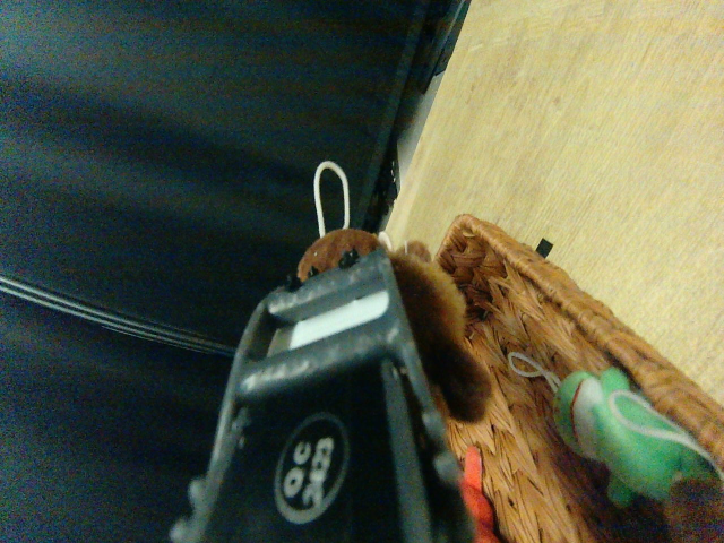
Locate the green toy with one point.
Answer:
(617, 434)

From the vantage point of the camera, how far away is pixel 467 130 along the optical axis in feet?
1.509

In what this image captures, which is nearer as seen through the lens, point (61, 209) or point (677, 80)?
point (677, 80)

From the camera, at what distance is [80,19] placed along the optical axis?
19.81 inches

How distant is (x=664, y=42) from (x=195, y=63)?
1.985 ft

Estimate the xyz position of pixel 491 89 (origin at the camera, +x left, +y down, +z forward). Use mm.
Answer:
(-207, -216, 423)

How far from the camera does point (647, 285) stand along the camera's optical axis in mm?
189

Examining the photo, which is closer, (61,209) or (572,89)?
(572,89)

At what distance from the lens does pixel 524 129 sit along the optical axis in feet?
1.109

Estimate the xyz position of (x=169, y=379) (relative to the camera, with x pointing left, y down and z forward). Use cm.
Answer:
(33.1, 25.2, 66.5)

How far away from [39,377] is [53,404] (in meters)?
0.059

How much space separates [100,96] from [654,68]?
697 millimetres

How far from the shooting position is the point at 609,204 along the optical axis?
22.6 cm

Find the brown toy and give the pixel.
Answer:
[440, 322]

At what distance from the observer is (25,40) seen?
493mm

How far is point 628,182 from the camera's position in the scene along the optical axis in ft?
0.706

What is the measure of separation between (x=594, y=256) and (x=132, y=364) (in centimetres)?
74.9

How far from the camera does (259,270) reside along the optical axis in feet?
2.164

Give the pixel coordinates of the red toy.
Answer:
[477, 500]
